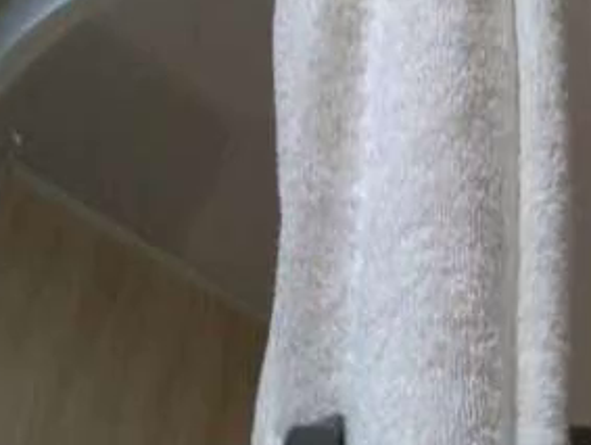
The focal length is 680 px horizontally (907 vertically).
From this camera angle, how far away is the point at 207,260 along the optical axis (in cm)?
116.5

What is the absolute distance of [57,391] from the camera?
1.004 m

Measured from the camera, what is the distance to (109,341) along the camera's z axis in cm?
107.4

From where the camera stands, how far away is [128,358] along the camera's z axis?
3.536 ft

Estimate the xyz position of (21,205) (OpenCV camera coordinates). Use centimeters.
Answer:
(-40.7, -1.9, 110.6)

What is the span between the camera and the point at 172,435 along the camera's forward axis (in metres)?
1.056

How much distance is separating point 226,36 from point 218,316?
0.406 meters

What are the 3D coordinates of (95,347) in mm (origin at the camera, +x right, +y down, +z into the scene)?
(-289, 138, 1059)

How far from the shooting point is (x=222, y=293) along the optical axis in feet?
3.957

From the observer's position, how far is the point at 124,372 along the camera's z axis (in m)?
1.065

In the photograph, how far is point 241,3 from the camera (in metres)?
0.894

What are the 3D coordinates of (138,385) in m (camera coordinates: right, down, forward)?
(-0.229, 0.183, 1.067)

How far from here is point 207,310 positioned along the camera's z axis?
1.186 metres
